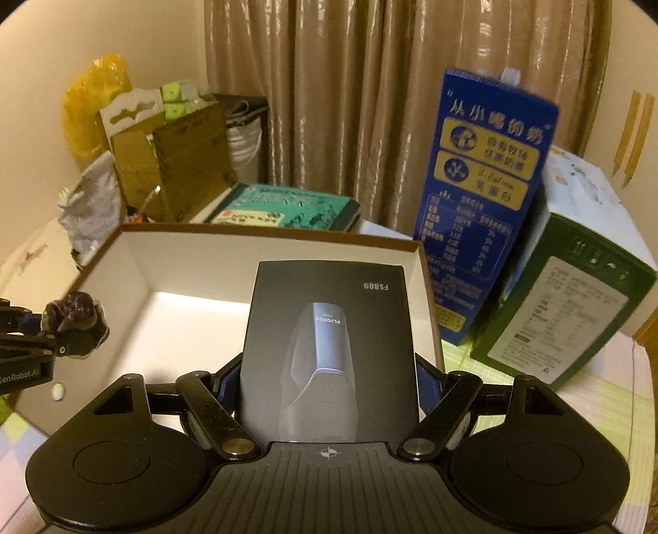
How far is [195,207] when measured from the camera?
1.065m

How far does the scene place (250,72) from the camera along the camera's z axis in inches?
49.57

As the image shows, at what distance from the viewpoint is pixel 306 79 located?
3.632 ft

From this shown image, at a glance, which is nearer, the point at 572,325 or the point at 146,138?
the point at 572,325

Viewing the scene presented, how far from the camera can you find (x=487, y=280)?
0.256 meters

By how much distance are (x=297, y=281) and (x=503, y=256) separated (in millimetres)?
192

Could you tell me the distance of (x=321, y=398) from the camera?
0.343 ft

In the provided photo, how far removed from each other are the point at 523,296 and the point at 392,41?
1.064 metres

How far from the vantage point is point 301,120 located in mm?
1256

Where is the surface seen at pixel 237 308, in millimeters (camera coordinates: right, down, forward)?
(-109, 29, 357)

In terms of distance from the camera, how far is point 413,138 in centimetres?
106.4

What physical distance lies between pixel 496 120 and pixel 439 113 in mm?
43

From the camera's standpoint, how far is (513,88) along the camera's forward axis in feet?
0.486

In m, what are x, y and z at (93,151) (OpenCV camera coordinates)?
(-0.998, -0.564, 0.933)

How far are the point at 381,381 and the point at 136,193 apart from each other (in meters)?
1.123

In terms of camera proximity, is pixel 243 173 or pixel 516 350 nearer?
pixel 516 350

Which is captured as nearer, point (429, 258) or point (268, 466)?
point (268, 466)

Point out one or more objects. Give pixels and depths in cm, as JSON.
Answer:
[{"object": "green carton", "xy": [576, 304], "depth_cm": 20.1}, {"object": "blue carton", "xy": [485, 197], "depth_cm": 21.1}]
